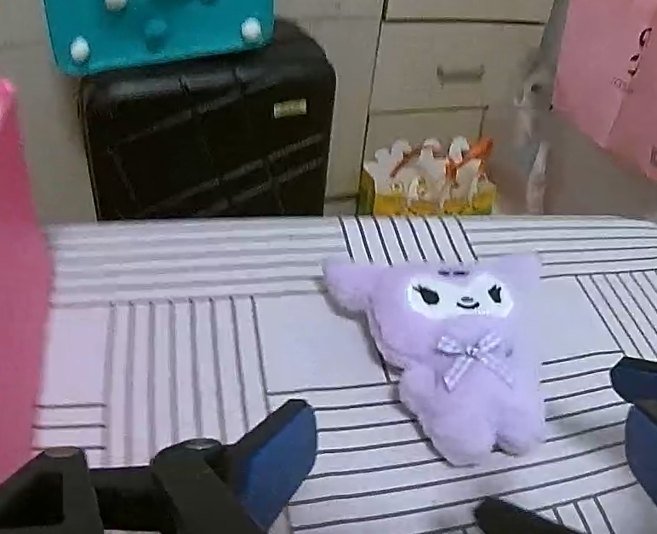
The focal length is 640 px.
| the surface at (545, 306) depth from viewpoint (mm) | 326 |
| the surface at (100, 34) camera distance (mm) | 733 |
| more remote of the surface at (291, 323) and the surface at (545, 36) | surface at (545, 36) |
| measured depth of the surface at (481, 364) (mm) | 249 |
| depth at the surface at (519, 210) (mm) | 1192 |
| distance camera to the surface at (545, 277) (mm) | 345 |
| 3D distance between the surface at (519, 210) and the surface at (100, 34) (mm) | 830 |
